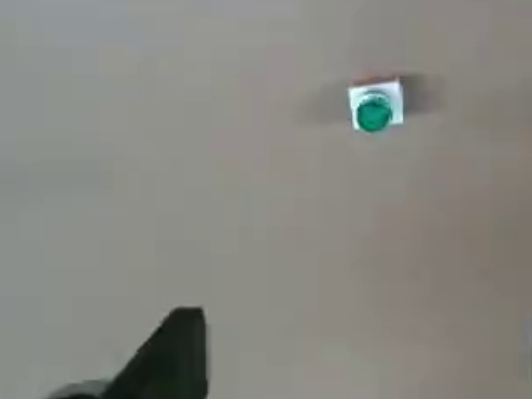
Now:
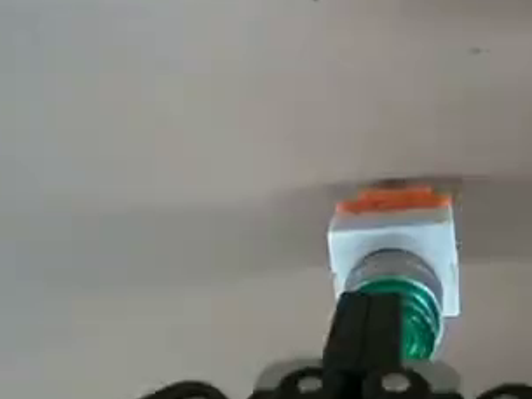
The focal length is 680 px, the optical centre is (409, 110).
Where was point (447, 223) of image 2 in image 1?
[396, 83]
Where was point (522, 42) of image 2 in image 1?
[429, 12]
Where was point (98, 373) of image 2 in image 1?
[241, 178]
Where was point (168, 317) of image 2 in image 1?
[274, 148]
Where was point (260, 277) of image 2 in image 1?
[317, 126]
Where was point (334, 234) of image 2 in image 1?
[351, 89]
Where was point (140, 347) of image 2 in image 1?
[261, 164]
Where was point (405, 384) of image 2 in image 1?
on the gripper
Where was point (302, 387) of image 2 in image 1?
on the gripper
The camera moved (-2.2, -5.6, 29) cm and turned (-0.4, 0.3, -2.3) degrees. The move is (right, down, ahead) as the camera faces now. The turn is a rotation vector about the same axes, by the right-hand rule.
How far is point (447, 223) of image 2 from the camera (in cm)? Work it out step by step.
Same point in image 1: (396, 83)
Lens distortion: small
Corrected for the turn = (396, 83) rotated by (0.4, -0.3, 2.3) degrees = (394, 78)
Shift in y = 78 - 223 = -145 px
Pixels from centre = 78 - 110 = -32 px
Depth = (focal length · move down - pixels from centre · move ahead) / shift = (680 · (-5.6) - (-32) · 29) / (-145) = (-3808 - (-928)) / (-145) = -2880 / (-145) = 19.9 cm
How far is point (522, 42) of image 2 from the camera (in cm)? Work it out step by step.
Same point in image 1: (429, 12)
Lens distortion: small
Corrected for the turn = (429, 12) rotated by (0.4, -0.3, 2.3) degrees = (429, 8)
Shift in x = 429 - 522 = -93 px
Pixels from centre = 429 - 409 = 20 px
Depth = (focal length · move right - pixels from centre · move ahead) / shift = (680 · (-2.2) - 20 · 29) / (-93) = (-1496 - 580) / (-93) = -2076 / (-93) = 22.3 cm
